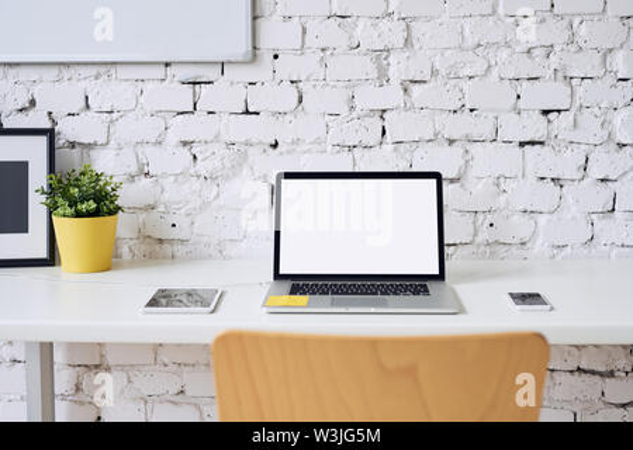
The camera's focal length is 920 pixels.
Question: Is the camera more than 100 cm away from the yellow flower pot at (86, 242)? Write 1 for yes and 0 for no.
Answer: 1

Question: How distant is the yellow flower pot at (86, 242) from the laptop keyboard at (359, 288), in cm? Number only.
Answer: 60.0

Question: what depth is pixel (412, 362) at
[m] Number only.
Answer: 1.305

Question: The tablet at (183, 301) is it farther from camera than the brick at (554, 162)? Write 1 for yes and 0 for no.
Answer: 0

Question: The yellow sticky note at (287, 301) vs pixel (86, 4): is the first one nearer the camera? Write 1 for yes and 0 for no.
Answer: 1

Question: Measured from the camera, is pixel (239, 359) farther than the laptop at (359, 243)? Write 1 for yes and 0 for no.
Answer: 0

